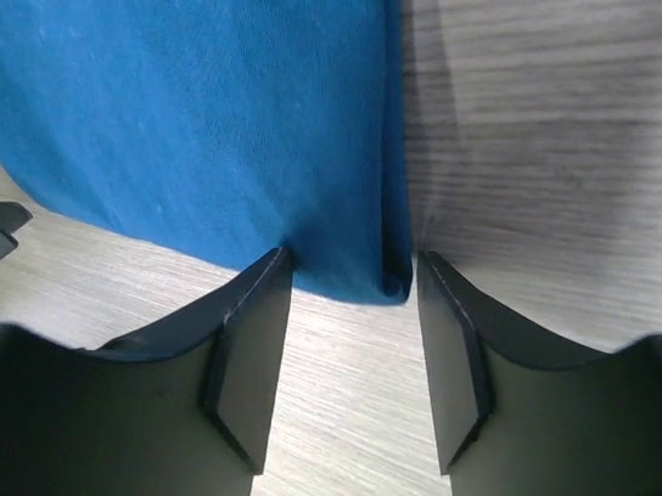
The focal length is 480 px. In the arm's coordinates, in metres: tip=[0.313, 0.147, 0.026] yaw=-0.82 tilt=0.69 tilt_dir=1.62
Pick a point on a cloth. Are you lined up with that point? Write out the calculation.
Cloth: pixel (190, 73)
Where the gripper would land if lowered vertically: (351, 261)
Error right in the picture ≈ -0.055 m
Error up in the picture ≈ 0.053 m
Picture right, in the arm's axes = (cos(yaw), sin(yaw)) = (cos(-0.82), sin(-0.82)) = (0.682, -0.731)
Picture up, in the arm's axes = (-sin(yaw), cos(yaw)) = (0.731, 0.682)
Move = error right × picture right + error up × picture up = -0.055 × (0.682, -0.731) + 0.053 × (0.731, 0.682) = (0.001, 0.076) m
Goal = tip + move = (0.313, 0.147) + (0.001, 0.076) = (0.314, 0.223) m
Length of the move = √(0.001² + 0.076²) = 0.076 m
Lined up (within 0.02 m)? 0.076 ≥ 0.02, so no
